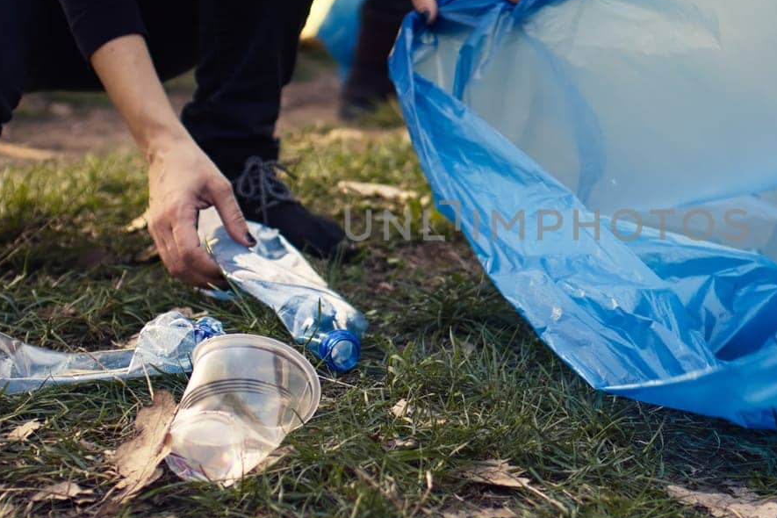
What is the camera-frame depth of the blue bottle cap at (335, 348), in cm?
131.0
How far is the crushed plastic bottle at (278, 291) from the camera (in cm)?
141.9
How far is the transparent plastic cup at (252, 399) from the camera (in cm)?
117.0
